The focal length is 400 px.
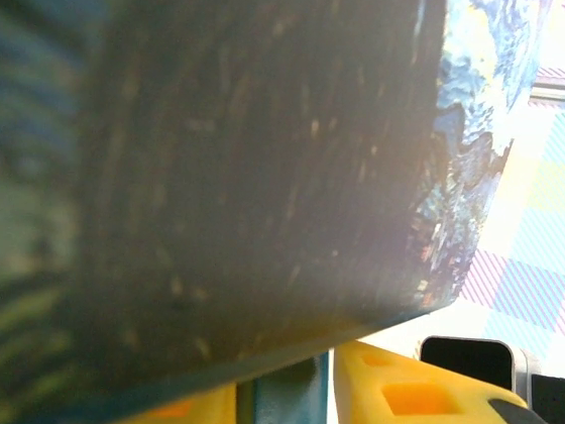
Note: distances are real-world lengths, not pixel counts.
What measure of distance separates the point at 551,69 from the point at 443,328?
45.2 cm

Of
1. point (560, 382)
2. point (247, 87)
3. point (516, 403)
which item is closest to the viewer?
point (247, 87)

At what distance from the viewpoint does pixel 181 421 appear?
5.8 cm

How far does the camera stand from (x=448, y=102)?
7.5 centimetres

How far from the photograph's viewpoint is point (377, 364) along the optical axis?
7.6 centimetres

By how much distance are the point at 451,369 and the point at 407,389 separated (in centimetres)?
11.2

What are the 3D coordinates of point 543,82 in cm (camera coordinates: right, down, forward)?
(43.8, -21.8, 65.0)

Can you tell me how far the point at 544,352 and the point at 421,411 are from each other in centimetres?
63.6

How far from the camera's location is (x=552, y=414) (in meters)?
0.141

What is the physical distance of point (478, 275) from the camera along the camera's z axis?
63.7 cm

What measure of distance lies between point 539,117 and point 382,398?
0.767m

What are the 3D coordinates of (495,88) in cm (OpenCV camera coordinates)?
(5.0, -2.9, 9.1)

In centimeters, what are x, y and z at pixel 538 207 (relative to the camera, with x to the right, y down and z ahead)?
(41.4, -0.7, 63.0)

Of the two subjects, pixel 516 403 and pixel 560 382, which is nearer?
pixel 516 403

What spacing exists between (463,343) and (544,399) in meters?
0.032

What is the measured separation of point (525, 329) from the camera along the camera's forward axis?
0.587m

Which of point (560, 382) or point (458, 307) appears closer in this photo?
point (560, 382)

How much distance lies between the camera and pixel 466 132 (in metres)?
0.086

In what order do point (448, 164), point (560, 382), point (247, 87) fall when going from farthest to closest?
point (560, 382), point (448, 164), point (247, 87)

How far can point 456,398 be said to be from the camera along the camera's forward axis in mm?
63

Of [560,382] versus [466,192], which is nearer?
[466,192]

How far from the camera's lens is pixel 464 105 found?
8.1 cm

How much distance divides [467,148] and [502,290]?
0.623 meters
